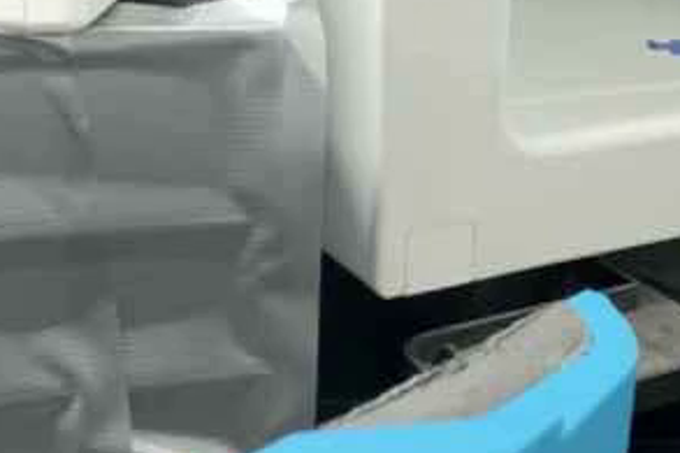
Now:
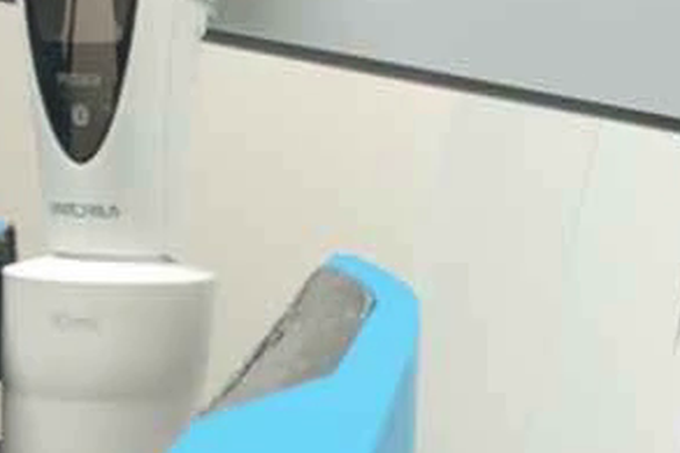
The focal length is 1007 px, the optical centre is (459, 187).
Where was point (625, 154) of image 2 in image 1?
out of view
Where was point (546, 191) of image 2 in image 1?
out of view
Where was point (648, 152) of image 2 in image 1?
out of view
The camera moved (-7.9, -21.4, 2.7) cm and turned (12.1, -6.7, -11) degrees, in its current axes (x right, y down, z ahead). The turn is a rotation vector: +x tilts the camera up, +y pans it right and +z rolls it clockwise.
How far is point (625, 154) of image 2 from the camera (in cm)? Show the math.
Same point in image 1: out of view, so can't triangulate
Depth ≈ 33.1 cm
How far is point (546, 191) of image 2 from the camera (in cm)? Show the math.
Same point in image 1: out of view, so can't triangulate
Depth ≈ 38.2 cm
